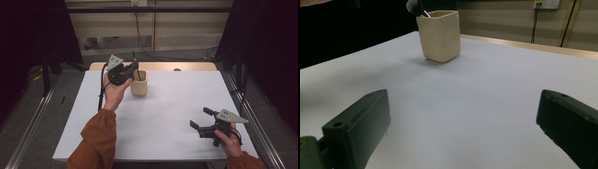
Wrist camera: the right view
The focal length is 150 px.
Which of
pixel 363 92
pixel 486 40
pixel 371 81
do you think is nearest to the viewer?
pixel 363 92

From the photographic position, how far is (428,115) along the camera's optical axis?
234mm

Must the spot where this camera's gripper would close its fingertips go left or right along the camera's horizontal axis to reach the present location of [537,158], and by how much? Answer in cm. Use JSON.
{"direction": "right", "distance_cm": 8.6}

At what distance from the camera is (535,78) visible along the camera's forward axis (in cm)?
28.3

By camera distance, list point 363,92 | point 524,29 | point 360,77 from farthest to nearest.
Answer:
point 524,29 > point 360,77 > point 363,92

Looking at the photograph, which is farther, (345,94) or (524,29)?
(524,29)

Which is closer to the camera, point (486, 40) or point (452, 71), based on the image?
point (452, 71)

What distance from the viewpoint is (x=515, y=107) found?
22.8cm

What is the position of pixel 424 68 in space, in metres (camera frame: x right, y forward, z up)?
(-0.058, 0.371, 0.039)

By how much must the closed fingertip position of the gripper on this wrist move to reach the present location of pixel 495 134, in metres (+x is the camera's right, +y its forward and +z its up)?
(0.050, 0.081, -0.057)

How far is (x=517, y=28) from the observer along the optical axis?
1.383 meters

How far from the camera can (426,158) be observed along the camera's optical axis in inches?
6.93

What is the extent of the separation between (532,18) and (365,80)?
54.84 inches

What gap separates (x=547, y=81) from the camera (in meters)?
0.271

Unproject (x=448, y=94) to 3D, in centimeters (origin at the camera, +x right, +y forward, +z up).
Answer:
(-0.1, 27.2, -1.9)

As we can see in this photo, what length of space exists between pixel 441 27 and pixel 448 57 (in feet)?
0.252

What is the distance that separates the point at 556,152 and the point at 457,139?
111 millimetres

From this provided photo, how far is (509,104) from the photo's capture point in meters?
0.234

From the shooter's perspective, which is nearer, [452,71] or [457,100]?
[457,100]

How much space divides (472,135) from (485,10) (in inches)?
60.63

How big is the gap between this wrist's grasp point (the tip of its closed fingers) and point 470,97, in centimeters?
15.0

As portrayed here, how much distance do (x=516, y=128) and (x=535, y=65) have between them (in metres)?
0.188

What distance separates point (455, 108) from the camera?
24.1 cm

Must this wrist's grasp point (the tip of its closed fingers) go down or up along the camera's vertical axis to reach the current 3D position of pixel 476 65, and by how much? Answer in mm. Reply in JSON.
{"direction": "up", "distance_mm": 51}

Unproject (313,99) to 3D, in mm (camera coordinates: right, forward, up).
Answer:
(-276, 308, -30)

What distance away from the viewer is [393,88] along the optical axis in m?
0.308

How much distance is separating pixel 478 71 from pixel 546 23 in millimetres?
1253
